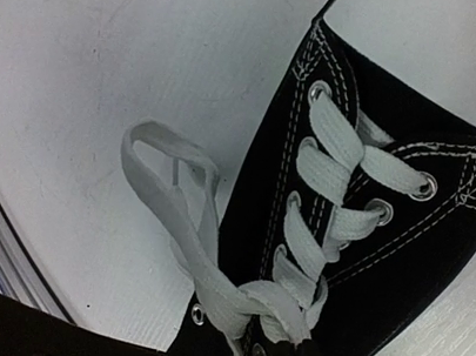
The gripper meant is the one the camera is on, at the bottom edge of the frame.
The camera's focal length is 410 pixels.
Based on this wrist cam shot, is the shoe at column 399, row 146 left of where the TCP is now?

nope

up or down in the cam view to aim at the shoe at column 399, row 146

up

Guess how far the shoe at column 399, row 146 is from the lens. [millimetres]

110

